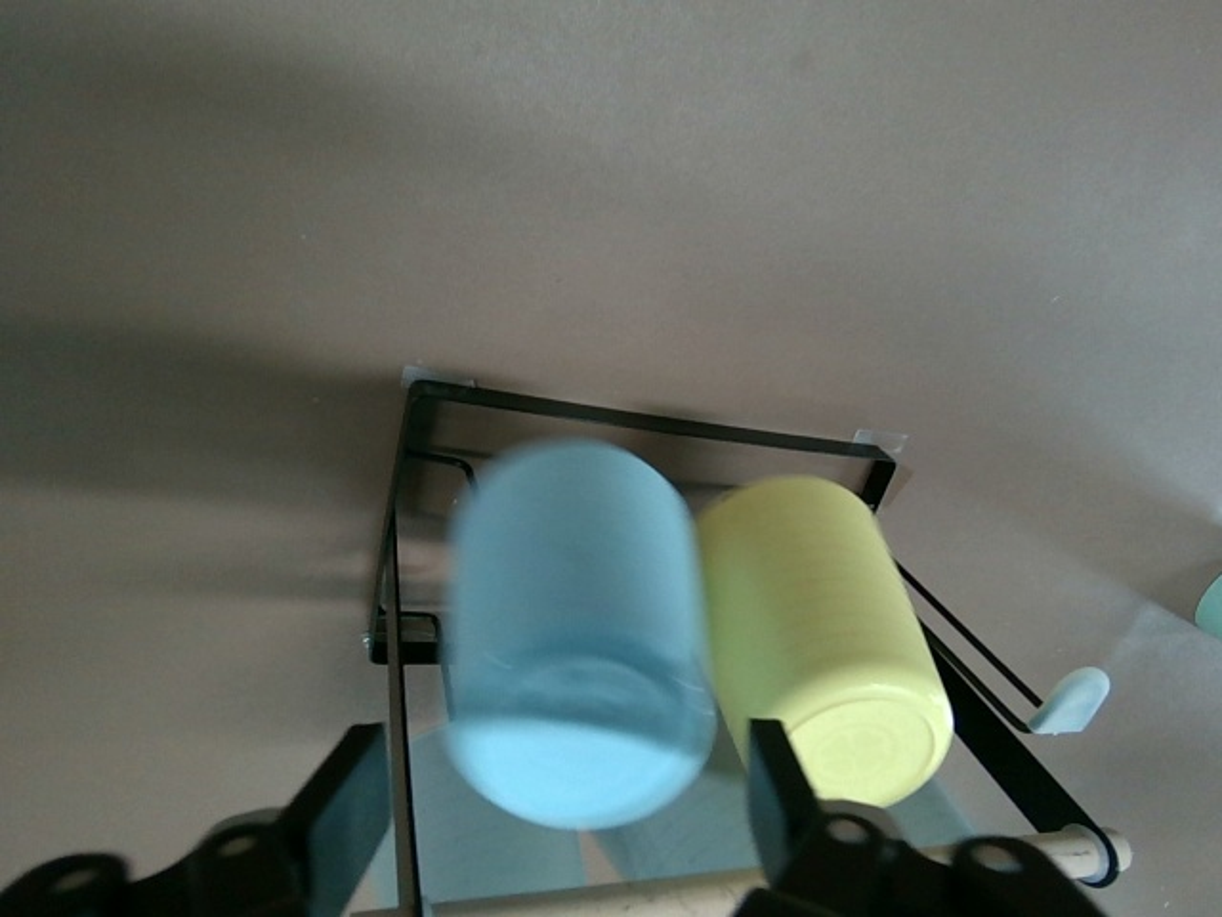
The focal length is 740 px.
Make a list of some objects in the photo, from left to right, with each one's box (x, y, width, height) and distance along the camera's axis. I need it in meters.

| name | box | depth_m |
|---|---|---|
| black metal rack | [367, 380, 752, 526] | 0.295 |
| blue plastic cup | [445, 439, 271, 390] | 0.153 |
| yellow plastic cup | [697, 476, 256, 330] | 0.192 |

